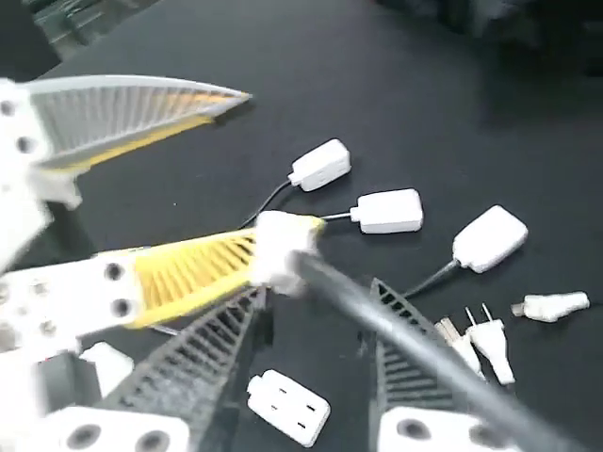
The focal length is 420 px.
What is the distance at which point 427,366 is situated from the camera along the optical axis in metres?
0.090

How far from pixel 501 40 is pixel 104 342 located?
460mm

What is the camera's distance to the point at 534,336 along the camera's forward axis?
290mm

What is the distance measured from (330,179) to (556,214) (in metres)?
0.181

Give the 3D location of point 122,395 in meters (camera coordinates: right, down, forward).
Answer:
(-0.035, 0.032, 0.080)

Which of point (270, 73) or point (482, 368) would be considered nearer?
point (482, 368)

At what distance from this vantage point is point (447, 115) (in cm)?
39.8

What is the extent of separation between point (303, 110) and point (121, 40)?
26.5 cm

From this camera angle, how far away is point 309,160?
1.165 ft

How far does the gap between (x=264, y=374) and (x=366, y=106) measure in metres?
0.265

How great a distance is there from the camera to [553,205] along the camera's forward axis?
338mm

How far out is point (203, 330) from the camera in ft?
0.325

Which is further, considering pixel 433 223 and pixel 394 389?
pixel 433 223

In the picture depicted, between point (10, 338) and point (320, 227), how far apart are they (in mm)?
271

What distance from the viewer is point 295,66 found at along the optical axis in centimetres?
45.9

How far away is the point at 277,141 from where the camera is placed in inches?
16.08

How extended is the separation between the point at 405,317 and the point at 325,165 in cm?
25.5

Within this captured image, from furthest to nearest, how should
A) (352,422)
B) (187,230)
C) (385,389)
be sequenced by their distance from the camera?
(187,230) > (352,422) > (385,389)

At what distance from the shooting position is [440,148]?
1.247 feet

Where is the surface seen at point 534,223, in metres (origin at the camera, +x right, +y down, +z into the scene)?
(0.174, -0.002, 0.332)

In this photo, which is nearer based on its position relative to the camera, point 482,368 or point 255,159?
point 482,368

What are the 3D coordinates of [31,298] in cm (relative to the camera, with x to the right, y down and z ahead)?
(-6.4, 1.7, 9.7)

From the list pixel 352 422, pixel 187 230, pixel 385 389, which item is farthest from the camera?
pixel 187 230
